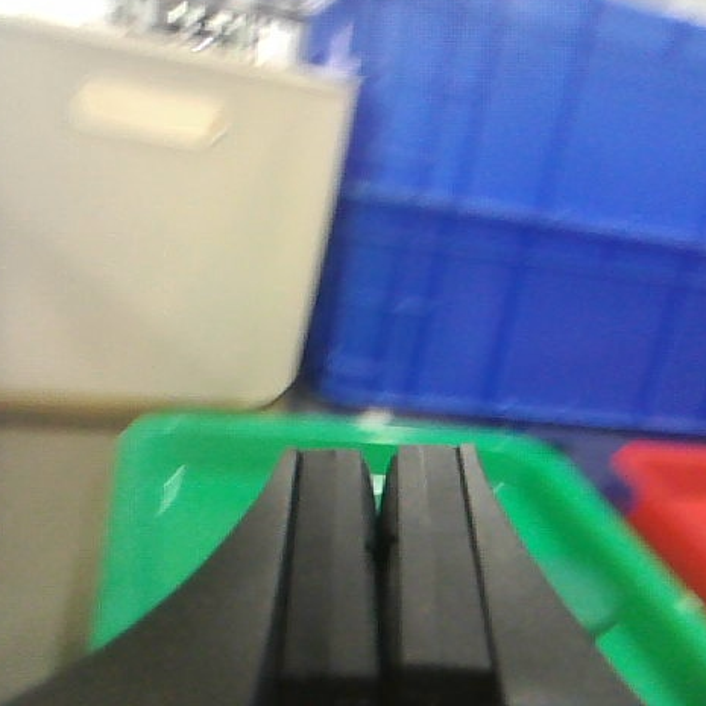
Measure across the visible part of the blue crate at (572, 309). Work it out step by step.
True size ≈ 16.2 cm
Edge pixels: (556, 419), (585, 222)
Size in the image = √((585 - 556)² + (419 - 222)²) = 199 px
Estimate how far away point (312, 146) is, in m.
0.461
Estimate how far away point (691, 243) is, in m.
0.577
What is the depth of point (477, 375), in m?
0.580
